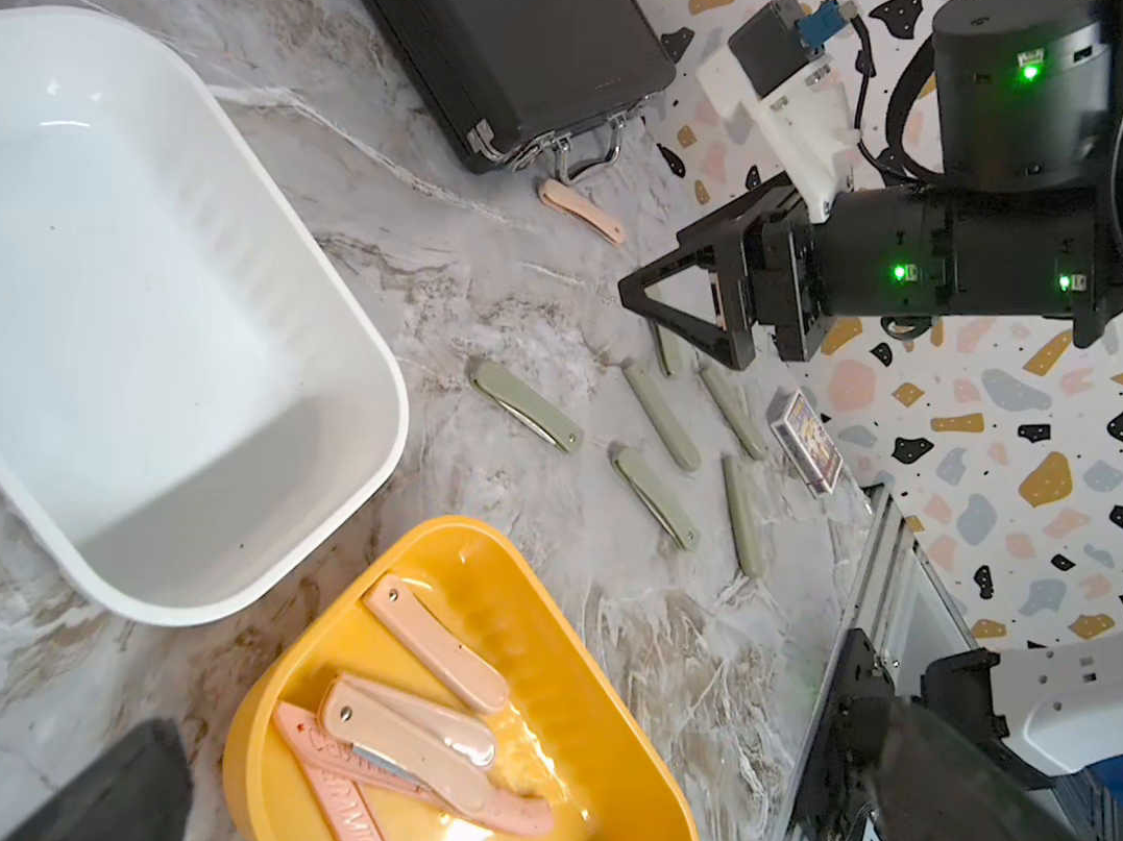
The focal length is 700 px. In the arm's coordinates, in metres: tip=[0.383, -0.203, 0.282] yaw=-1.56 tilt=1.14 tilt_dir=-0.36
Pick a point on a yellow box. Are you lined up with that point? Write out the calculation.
Yellow box: at (634, 795)
Spot straight below the gripper: (108, 788)
Gap right in the picture ≈ 0.252 m
Gap up in the picture ≈ -0.001 m
Picture right, in the arm's axes = (cos(yaw), sin(yaw)) = (cos(-1.56), sin(-1.56)) = (0.011, -1.000)
Picture up, in the arm's axes = (-sin(yaw), cos(yaw)) = (1.000, 0.011)
Move = gap right × picture right + gap up × picture up = 0.252 × (0.011, -1.000) + (-0.001) × (1.000, 0.011) = (0.002, -0.252) m
Target = tip + move = (0.383, -0.203) + (0.002, -0.252) = (0.385, -0.455) m
Length of the move = √(0.002² + (-0.252)²) = 0.252 m
Lined up (within 0.02 m)? 0.252 ≥ 0.02, so no
